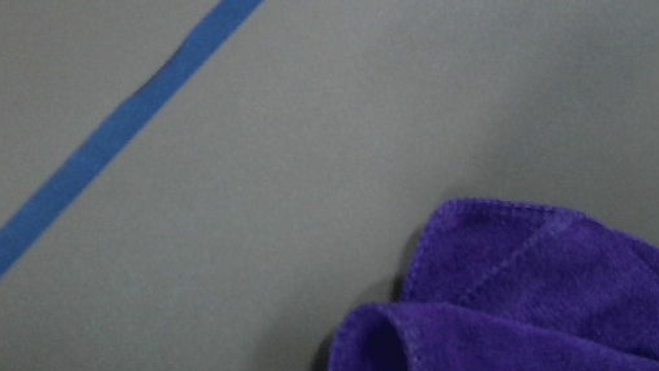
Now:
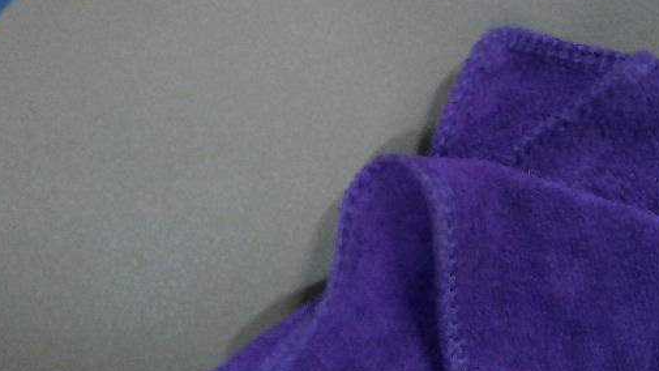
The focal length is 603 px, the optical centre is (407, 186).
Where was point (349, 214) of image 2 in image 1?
[338, 349]
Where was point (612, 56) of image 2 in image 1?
[542, 210]
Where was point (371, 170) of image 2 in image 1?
[355, 314]
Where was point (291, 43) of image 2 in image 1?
[290, 213]
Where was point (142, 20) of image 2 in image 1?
[174, 203]
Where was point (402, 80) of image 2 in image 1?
[378, 237]
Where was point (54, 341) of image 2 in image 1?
out of view
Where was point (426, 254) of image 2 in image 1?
out of view
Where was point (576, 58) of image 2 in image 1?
[513, 213]
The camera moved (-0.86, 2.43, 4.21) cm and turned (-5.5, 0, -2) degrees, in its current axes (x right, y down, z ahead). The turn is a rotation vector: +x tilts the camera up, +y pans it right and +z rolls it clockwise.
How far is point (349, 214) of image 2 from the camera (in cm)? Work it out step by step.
Same point in image 1: (338, 349)
Lens distortion: small
With the camera's turn undone = (338, 349) rotated by (5.5, 0, 2) degrees = (335, 286)
Disparity in y = 286 - 214 = 72 px
Pixels from centre = 286 - 186 = 100 px
Depth = (focal length · move down - pixels from centre · move ahead) / disparity = (603 · 2.43 - 100 · 4.21) / 72 = (1465.29 - 421) / 72 = 1044.29 / 72 = 14.5 cm
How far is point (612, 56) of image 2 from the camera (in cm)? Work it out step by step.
Same point in image 1: (542, 210)
Lens distortion: small
With the camera's turn undone = (542, 210) rotated by (5.5, 0, 2) degrees = (542, 157)
Disparity in y = 157 - 56 = 101 px
Pixels from centre = 157 - 186 = -29 px
Depth = (focal length · move down - pixels from centre · move ahead) / disparity = (603 · 2.43 - (-29) · 4.21) / 101 = (1465.29 - (-122.09)) / 101 = 1587.38 / 101 = 15.7 cm
